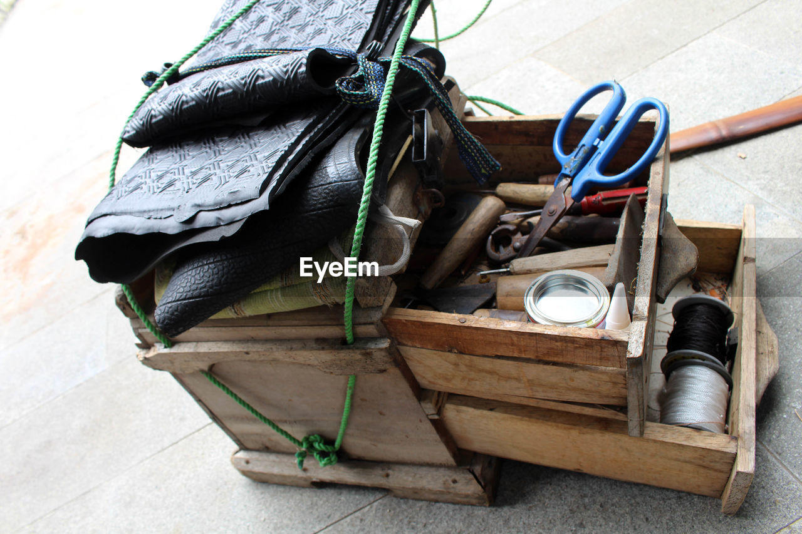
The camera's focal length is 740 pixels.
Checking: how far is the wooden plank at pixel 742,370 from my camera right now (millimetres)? 653 mm
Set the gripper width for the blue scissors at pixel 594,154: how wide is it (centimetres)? 8.3 cm
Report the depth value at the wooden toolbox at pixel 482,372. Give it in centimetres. 63.6 cm
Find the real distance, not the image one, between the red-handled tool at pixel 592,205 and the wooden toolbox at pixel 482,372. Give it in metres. 0.206 m
